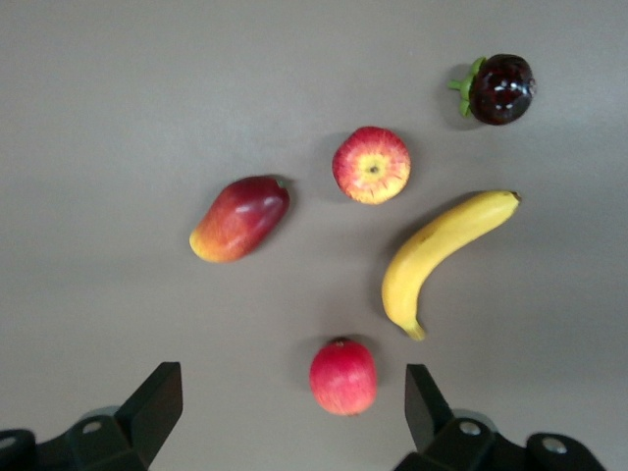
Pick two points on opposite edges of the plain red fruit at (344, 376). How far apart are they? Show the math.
Real span ≈ 7.6 cm
Edges: (308, 376), (377, 376)
Span in pixels = 377 - 308 = 69 px
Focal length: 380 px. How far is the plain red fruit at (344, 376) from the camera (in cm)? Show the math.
Distance = focal length × real span / span in pixels = 380 × 7.6 / 69 = 41.9 cm
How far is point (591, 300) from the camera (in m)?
0.419
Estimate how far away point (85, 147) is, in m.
0.433
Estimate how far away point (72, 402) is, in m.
0.525
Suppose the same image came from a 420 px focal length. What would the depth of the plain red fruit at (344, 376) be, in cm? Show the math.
Distance = focal length × real span / span in pixels = 420 × 7.6 / 69 = 46.3 cm
